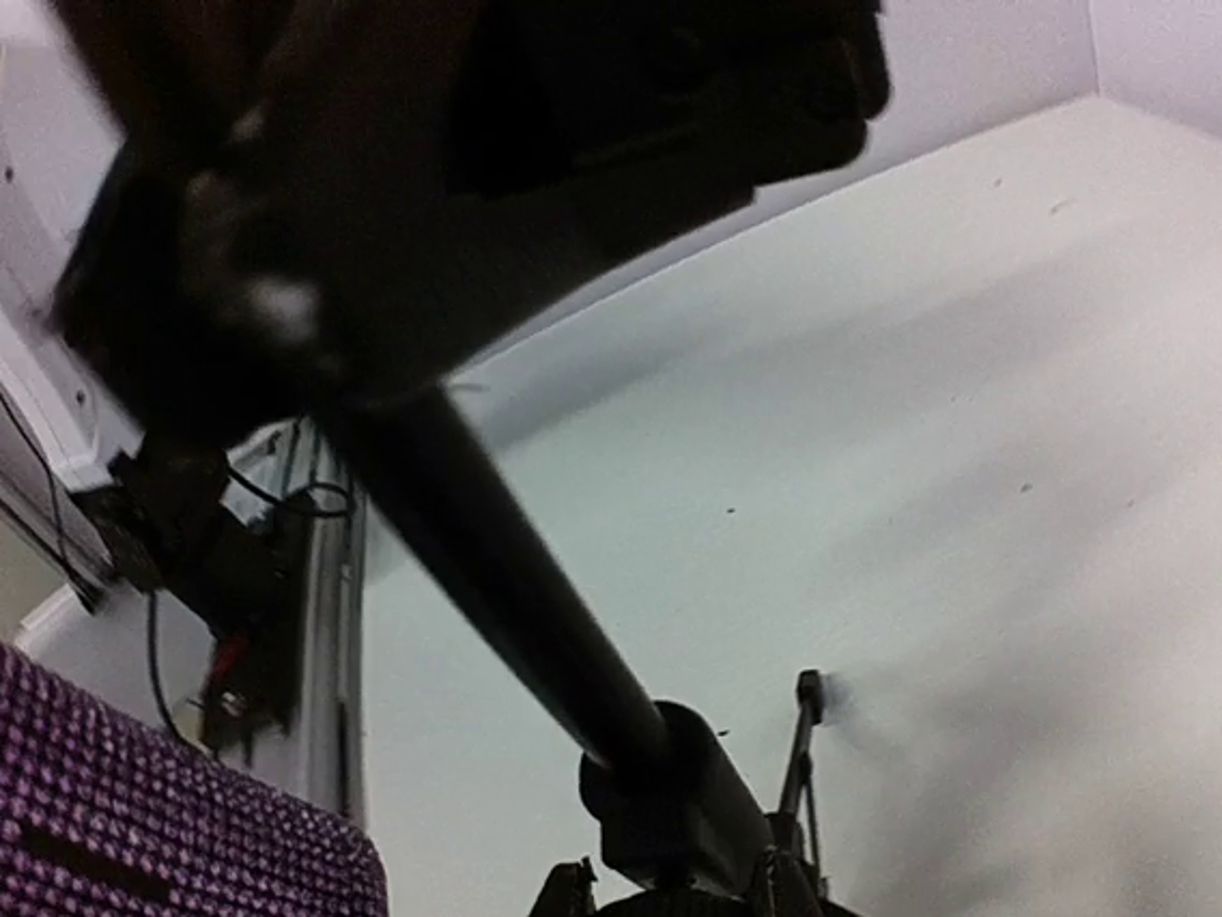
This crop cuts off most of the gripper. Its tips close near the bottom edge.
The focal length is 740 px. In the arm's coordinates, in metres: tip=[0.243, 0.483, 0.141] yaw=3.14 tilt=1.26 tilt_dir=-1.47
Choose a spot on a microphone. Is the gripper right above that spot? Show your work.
Microphone: at (179, 894)
Where the gripper would land: (668, 895)
Error right in the image: about -0.039 m
Error up in the image: about -0.015 m
Image right, in the arm's axes = (cos(yaw), sin(yaw)) = (cos(3.14), sin(3.14)) = (-1.000, 0.002)
Image up, in the arm's axes = (-sin(yaw), cos(yaw)) = (-0.002, -1.000)
Move = error right * image right + error up * image up = -0.039 * (-1.000, 0.002) + (-0.015) * (-0.002, -1.000) = (0.039, 0.015) m
Goal = tip + move = (0.243, 0.483) + (0.039, 0.015) = (0.282, 0.498) m
Distance to move = sqrt(0.039^2 + 0.015^2) = 0.042 m
Lined up (within 0.02 m)? 0.042 >= 0.02, so no
